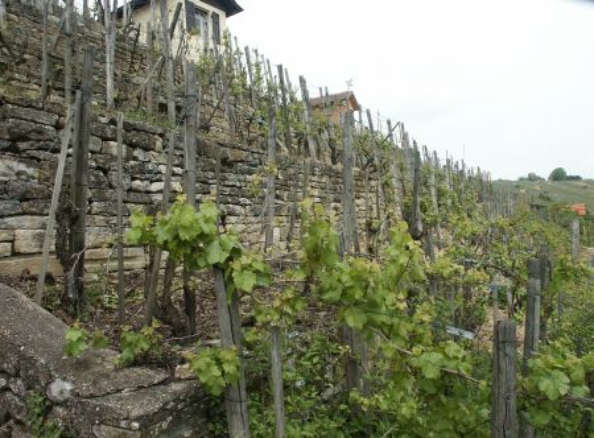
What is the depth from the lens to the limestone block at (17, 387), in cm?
277.7
